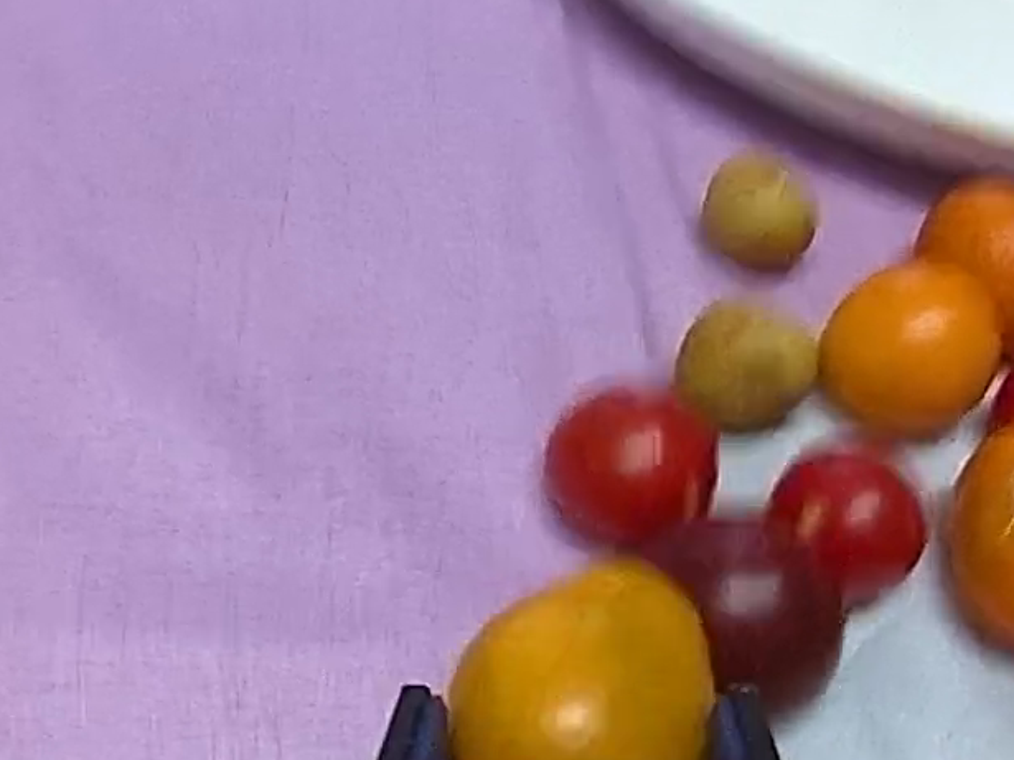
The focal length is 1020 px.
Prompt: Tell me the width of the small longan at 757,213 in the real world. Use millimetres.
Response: Around 27 mm

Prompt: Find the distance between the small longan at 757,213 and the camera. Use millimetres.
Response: Around 221 mm

